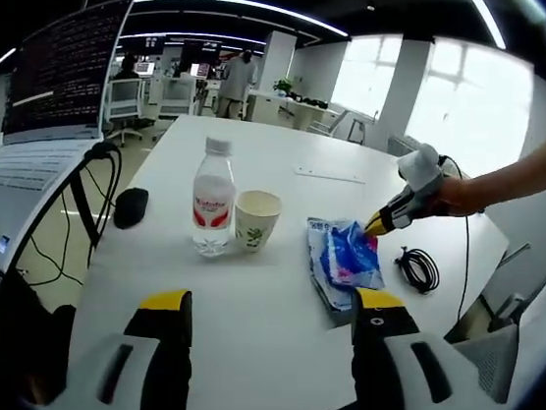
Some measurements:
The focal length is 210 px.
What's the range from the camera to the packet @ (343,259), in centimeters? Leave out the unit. 32.9
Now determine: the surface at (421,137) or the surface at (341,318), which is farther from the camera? surface at (421,137)
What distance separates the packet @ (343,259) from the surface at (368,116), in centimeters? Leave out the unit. 369.7
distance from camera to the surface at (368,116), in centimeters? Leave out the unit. 320.5
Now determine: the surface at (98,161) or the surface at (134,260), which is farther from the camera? surface at (98,161)
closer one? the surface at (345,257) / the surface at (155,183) surface at (345,257)
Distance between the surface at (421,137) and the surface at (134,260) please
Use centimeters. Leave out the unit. 325.5
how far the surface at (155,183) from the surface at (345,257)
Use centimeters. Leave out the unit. 42.2
